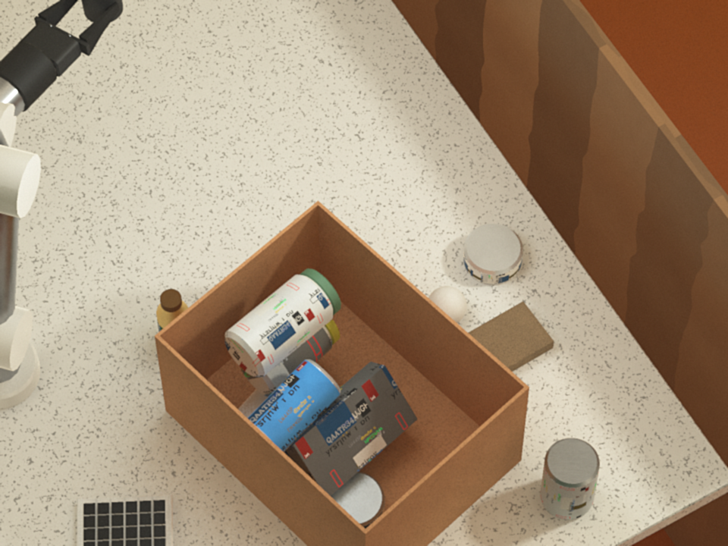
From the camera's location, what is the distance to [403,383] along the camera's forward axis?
3.726 m

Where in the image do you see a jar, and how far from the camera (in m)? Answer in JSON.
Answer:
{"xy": [282, 322], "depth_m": 3.525}

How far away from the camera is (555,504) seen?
3590mm

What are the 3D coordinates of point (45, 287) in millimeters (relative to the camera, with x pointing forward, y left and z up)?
(3808, 457, -20)

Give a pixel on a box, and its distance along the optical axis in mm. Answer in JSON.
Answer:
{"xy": [514, 337], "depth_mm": 3739}

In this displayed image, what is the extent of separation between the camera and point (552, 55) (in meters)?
3.870

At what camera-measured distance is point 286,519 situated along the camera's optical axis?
360.0 cm

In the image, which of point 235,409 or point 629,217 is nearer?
point 235,409

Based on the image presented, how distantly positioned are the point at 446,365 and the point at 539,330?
17.6cm

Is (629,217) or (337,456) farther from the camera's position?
(629,217)

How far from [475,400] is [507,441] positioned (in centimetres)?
9.9

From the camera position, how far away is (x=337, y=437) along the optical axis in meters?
3.574

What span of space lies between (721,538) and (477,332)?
2.198 ft

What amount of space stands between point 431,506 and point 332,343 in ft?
0.942

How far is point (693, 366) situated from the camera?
12.892 feet

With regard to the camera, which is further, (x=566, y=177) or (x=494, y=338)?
(x=566, y=177)

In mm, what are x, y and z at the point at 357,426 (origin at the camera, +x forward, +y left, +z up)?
(3589, 9, -207)

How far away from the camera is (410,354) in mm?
3716

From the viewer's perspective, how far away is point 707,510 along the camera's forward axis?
4166 mm
